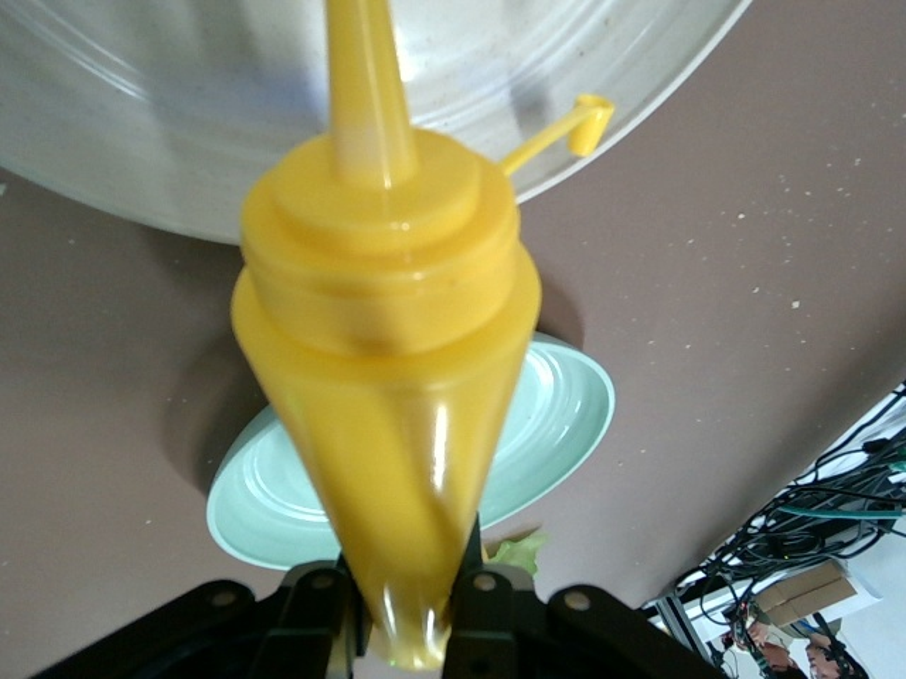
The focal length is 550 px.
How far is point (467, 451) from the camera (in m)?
0.075
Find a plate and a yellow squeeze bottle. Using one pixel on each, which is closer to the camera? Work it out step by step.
Plate: at (146, 109), depth ≈ 11.8 cm
Yellow squeeze bottle: at (388, 293), depth ≈ 6.1 cm
Depths: 6.1 < 11.8
Closer: yellow squeeze bottle
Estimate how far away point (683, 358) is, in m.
0.326
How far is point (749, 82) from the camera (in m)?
0.185
